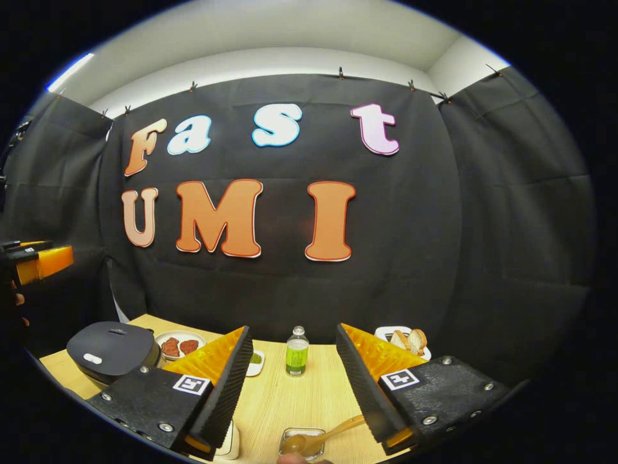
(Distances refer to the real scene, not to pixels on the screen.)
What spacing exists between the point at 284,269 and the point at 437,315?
2.386ft

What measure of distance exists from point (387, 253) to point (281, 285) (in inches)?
16.47

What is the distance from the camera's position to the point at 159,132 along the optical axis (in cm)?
68.2

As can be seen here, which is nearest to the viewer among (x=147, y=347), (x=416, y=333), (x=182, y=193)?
(x=147, y=347)

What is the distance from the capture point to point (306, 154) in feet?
2.43

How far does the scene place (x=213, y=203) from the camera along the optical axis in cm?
71.1

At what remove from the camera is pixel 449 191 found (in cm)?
74.8

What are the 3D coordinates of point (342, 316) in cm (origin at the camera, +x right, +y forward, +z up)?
(13.7, 72.9, -36.4)

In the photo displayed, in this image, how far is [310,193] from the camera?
0.74m

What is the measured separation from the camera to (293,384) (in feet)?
1.45

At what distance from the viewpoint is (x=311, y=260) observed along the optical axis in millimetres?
736

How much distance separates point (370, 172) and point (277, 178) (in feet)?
1.17

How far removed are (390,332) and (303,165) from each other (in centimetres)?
70.1

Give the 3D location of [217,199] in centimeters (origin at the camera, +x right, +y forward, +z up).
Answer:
(-33.8, 71.1, 14.1)

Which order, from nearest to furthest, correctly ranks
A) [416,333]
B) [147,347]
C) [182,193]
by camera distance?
[147,347] → [416,333] → [182,193]

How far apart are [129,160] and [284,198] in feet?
2.79

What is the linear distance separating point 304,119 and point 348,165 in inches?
11.46

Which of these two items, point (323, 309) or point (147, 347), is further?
point (323, 309)

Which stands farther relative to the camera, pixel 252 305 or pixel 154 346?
pixel 252 305

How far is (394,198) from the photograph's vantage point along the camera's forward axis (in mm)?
742

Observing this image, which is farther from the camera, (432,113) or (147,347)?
(432,113)

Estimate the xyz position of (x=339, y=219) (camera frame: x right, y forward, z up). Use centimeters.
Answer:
(11.1, 73.7, 5.1)

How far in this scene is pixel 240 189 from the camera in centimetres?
71.9
